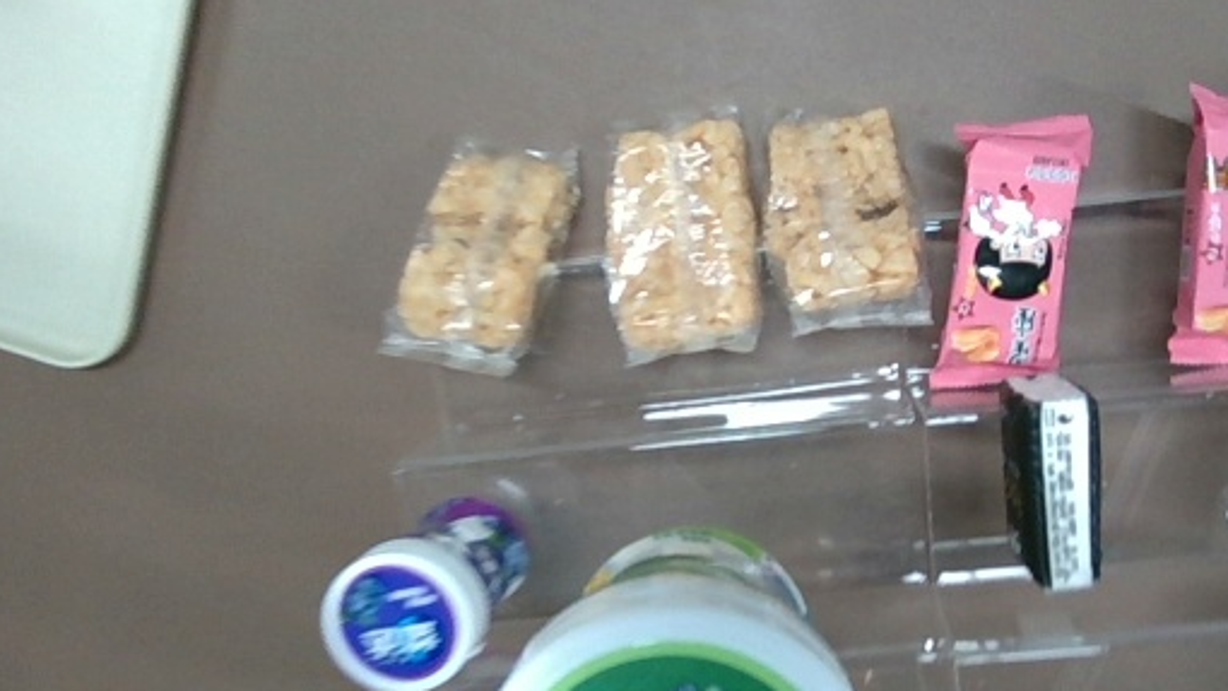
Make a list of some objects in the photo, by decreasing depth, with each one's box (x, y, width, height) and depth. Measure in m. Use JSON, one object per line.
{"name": "wrapped rice cracker bar", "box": [604, 116, 157, 250], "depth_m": 0.434}
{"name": "wrapped rice cracker bar", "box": [380, 140, 198, 236], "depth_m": 0.429}
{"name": "wrapped rice cracker bar", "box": [766, 108, 166, 227], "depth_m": 0.422}
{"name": "pink snack packet", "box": [929, 116, 162, 274], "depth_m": 0.397}
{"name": "black small box", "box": [1002, 373, 98, 217], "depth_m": 0.339}

